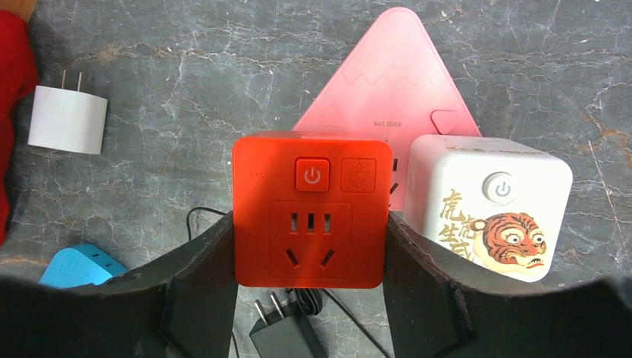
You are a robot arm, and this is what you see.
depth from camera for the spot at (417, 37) 17.8 cm
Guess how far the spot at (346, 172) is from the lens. 11.9 cm
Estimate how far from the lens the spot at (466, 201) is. 13.5 cm
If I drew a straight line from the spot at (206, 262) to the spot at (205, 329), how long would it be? 1.9 cm
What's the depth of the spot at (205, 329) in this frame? 9.3 cm
